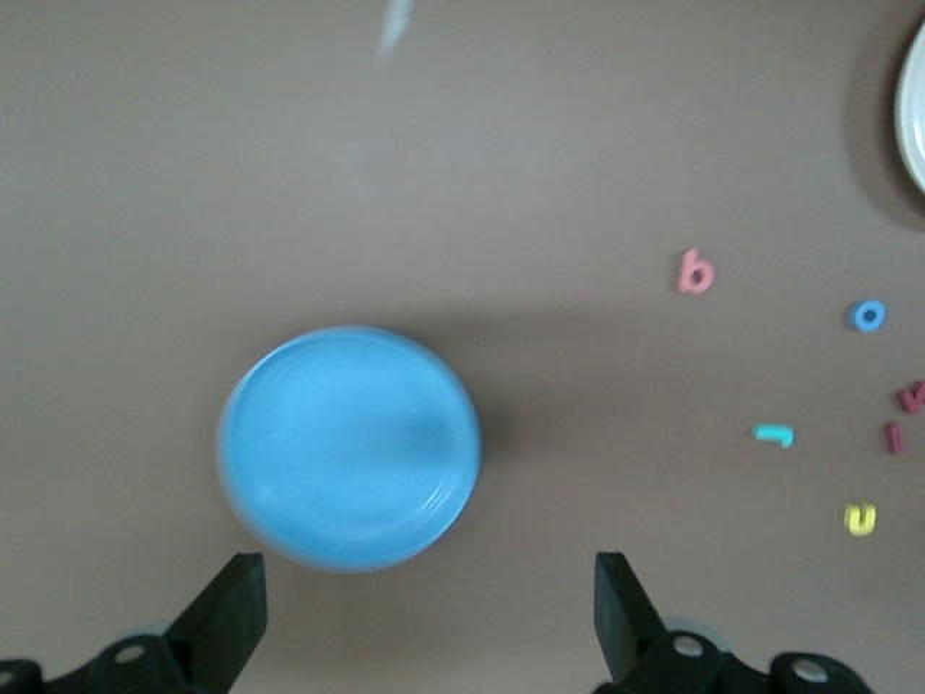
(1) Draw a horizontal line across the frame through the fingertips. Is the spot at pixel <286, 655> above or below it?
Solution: Below.
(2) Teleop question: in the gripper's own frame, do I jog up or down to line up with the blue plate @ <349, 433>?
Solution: Down.
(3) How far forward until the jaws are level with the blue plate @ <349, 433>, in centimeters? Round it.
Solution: ~29 cm.
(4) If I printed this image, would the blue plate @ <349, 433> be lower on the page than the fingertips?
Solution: No.
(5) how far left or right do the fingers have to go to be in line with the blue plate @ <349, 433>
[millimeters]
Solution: Left: 86 mm.
